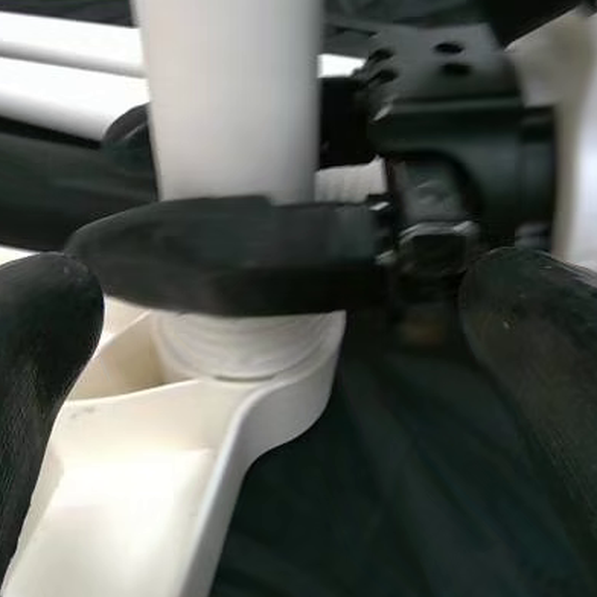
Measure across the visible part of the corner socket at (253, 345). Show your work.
Actual span: about 4.8 cm
Edges: (155, 345), (337, 346)
Span in the image = sqrt((337 - 155)^2 + (346 - 345)^2) = 182 px
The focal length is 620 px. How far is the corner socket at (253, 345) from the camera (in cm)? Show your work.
Depth = focal length * actual span / span in the image = 620 * 4.8 / 182 = 16.4 cm
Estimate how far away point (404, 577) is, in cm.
15.0
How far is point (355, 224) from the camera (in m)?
0.11
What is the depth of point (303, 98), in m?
0.13
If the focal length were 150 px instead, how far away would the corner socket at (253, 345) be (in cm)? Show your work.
Depth = focal length * actual span / span in the image = 150 * 4.8 / 182 = 4.0 cm
